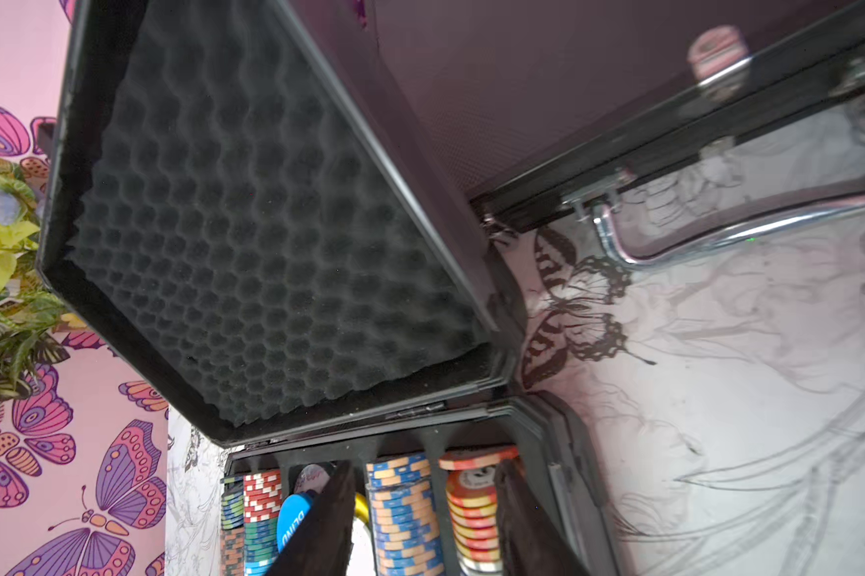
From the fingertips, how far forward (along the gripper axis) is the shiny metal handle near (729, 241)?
7.0 cm in the pointing direction.
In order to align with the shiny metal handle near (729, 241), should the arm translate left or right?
right
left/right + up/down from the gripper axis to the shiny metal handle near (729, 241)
It's 12.5 cm right and 4.3 cm up in the gripper's frame.
